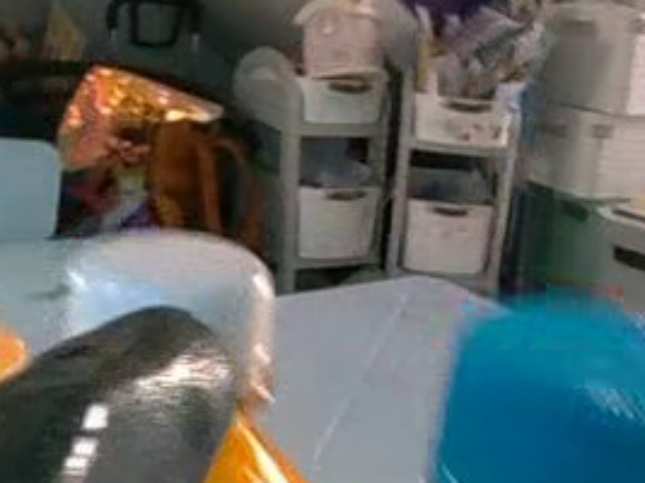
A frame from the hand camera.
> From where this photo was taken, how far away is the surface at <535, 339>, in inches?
3.3 in, roughly.
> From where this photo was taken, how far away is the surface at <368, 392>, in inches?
22.4 in, roughly.
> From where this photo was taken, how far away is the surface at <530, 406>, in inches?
3.0 in, roughly.
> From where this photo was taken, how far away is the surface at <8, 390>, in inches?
2.9 in, roughly.
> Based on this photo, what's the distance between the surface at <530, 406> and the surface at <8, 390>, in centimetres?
~4.0 cm
